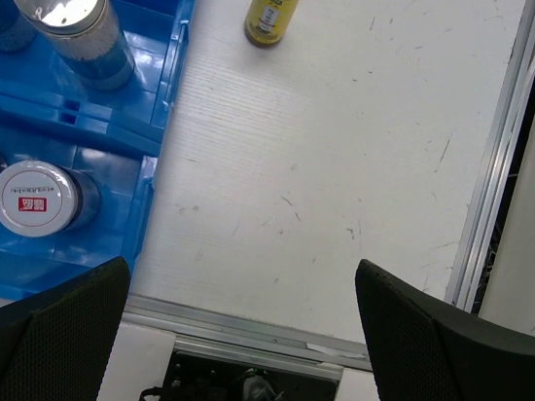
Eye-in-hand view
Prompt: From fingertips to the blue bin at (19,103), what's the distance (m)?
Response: 0.241 m.

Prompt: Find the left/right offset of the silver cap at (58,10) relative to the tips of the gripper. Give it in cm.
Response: Left: 12.3 cm.

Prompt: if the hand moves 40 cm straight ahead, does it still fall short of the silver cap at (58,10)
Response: No.

